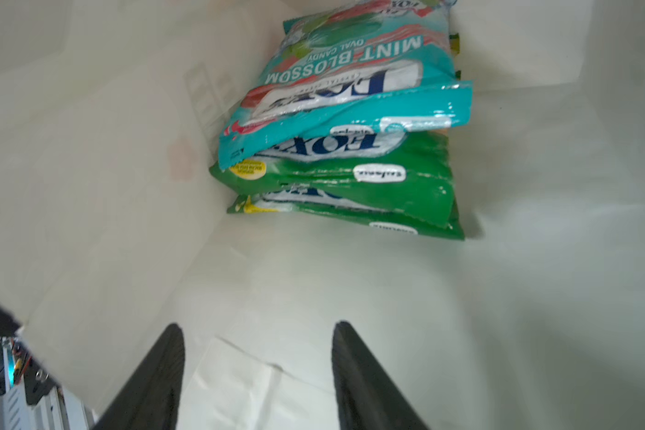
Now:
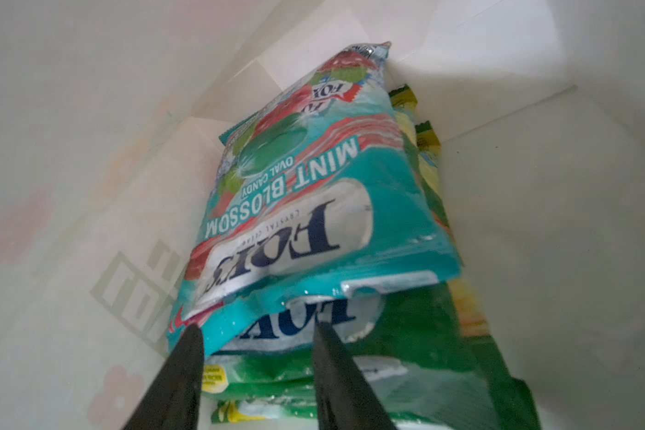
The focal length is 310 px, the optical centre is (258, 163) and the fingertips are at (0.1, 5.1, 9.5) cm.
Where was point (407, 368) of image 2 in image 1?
[406, 176]
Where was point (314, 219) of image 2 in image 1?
[375, 76]
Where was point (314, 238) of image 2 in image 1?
[373, 86]
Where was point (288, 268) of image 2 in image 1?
[342, 99]
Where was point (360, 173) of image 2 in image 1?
[419, 56]
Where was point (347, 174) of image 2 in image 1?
[408, 57]
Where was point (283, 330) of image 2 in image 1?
[315, 151]
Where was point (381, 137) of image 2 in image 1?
[440, 43]
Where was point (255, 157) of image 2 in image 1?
[326, 36]
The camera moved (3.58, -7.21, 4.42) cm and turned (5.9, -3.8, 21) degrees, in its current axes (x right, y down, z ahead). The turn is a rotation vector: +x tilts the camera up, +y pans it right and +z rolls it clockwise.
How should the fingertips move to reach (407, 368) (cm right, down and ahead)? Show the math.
Same point in image 1: (406, 176)
Lens distortion: small
Without the rotation = (406, 176) rotated by (-5.9, 3.8, -21) degrees = (432, 149)
Disparity in y = 149 - 368 = -219 px
Pixels from centre = 149 - 163 = -14 px
Depth = (focal length * move down - pixels from centre * move ahead) / disparity = (310 * (-7.21) - (-14) * 4.42) / (-219) = (-2235.1 - (-61.88)) / (-219) = -2173.22 / (-219) = 9.9 cm
Right of the camera: about 4.8 cm
Down from the camera: about 6.1 cm
From the fingertips = (right, down, depth) - fingertips = (4.8, 6.1, 9.9) - (0.1, 5.1, 9.5) = (4.7, 1.0, 0.4) cm
Between the fingers? maybe
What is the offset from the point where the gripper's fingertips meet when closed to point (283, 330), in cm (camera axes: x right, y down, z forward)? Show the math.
Same point in image 1: (315, 151)
Lens distortion: small
Without the rotation = (315, 151) rotated by (-5.9, 3.8, -21) degrees = (334, 159)
Disparity in y = 159 - 330 = -171 px
Pixels from centre = 159 - 163 = -4 px
Depth = (focal length * move down - pixels from centre * move ahead) / disparity = (310 * (-7.21) - (-4) * 4.42) / (-171) = (-2235.1 - (-17.68)) / (-171) = -2217.42 / (-171) = 13.0 cm
Right of the camera: about 1.1 cm
Down from the camera: about 6.5 cm
From the fingertips = (right, down, depth) - fingertips = (1.1, 6.5, 13.0) - (0.1, 5.1, 9.5) = (1.0, 1.4, 3.5) cm
Between the fingers? no
